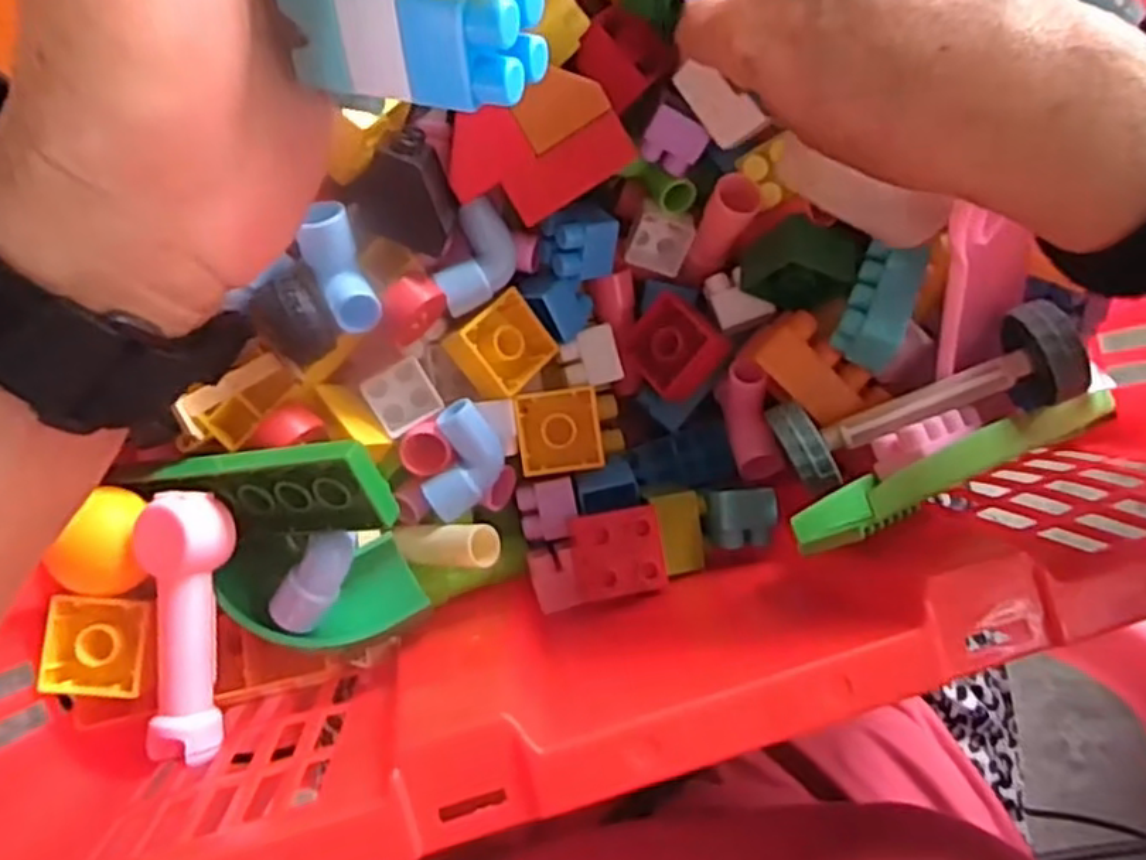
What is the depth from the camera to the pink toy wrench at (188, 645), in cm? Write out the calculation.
Opposite edges: (186, 491), (186, 764)
Real span across the view ~ 9.0 cm
Span in pixels = 764 - 491 = 273 px
Focal length ~ 880 px
Depth = focal length * real span / span in pixels = 880 * 9.0 / 273 = 29.0 cm
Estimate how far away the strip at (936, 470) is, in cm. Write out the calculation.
Opposite edges: (796, 544), (1107, 390)
Real span across the view ~ 12.2 cm
Span in pixels = sqrt((1107 - 796)**2 + (544 - 390)**2) = 347 px
Depth = focal length * real span / span in pixels = 880 * 12.2 / 347 = 30.9 cm
